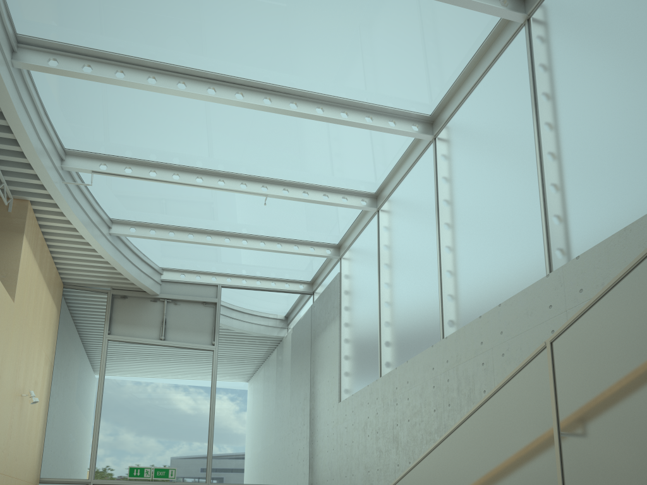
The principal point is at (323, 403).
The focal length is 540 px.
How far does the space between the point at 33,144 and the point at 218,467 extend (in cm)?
586

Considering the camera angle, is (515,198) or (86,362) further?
(86,362)

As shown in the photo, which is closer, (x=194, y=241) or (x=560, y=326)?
(x=560, y=326)

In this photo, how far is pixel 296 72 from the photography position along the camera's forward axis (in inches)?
223

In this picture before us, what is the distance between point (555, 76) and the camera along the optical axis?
4455 millimetres

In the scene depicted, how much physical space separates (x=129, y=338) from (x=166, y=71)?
5.28 metres

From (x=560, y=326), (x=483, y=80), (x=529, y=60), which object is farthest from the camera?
(x=483, y=80)

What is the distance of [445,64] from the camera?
5.64 m

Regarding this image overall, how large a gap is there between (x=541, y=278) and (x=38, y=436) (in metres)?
7.82

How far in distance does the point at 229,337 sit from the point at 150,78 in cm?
531

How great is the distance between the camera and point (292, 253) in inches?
371

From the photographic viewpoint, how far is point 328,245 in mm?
9593

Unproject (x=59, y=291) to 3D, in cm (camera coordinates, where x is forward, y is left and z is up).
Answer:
(944, 464, 196)

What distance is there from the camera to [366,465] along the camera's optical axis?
25.2ft

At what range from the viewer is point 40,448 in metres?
8.83

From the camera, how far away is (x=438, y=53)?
18.0 feet

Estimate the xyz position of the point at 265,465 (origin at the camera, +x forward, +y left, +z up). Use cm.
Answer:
(1022, 111, -118)

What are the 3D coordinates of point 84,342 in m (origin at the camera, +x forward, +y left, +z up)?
(9.67, 4.30, 1.09)

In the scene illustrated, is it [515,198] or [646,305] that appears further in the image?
[515,198]

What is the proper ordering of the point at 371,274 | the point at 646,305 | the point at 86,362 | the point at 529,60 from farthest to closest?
the point at 86,362 → the point at 371,274 → the point at 529,60 → the point at 646,305

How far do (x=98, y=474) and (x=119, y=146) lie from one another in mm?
5322

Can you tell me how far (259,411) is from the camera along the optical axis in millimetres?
10402

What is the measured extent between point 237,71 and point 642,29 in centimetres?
375
